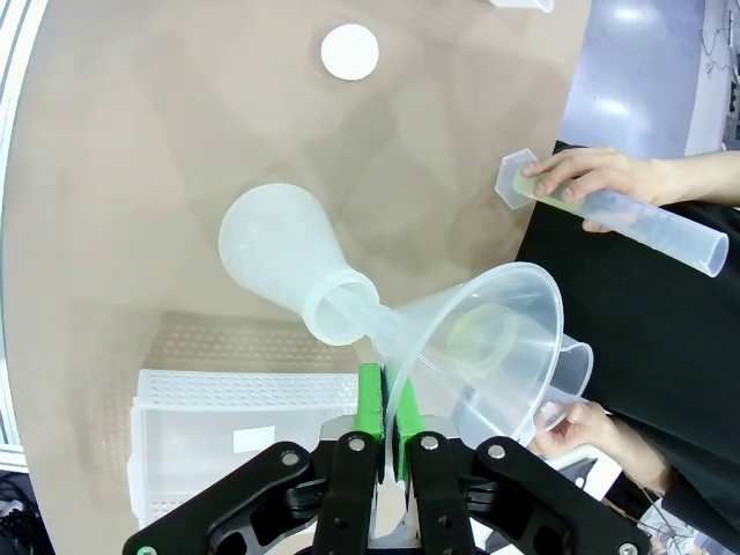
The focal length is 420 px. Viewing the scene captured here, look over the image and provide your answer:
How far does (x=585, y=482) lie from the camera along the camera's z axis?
1171 mm

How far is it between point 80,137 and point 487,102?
418 mm

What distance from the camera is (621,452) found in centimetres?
44.2

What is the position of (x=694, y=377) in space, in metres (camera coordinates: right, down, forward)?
(0.370, 0.108, 0.371)

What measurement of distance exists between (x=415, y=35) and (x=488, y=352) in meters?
0.341

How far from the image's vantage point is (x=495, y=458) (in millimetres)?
97

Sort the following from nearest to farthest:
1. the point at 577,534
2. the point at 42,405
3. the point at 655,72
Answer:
the point at 577,534, the point at 42,405, the point at 655,72

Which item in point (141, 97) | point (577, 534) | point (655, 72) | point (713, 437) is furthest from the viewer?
point (655, 72)

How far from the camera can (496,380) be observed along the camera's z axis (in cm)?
17.8

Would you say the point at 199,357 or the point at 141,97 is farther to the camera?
the point at 199,357

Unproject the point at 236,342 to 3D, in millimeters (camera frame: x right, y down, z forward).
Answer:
(-136, 60, 405)

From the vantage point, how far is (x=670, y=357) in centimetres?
39.6

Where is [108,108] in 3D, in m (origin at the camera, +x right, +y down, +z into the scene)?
(-0.212, -0.141, 0.271)

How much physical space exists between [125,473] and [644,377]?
0.619 metres

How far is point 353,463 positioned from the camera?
9.4 centimetres

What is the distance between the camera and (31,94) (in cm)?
23.1

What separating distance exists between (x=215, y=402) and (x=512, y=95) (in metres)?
0.468

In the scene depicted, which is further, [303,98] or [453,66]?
[453,66]

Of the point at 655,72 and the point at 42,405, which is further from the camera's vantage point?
the point at 655,72

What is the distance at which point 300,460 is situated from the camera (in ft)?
0.314

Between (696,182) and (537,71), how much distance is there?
244 mm

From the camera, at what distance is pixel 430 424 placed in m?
0.113

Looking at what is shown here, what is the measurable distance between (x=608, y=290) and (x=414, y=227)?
0.254 meters
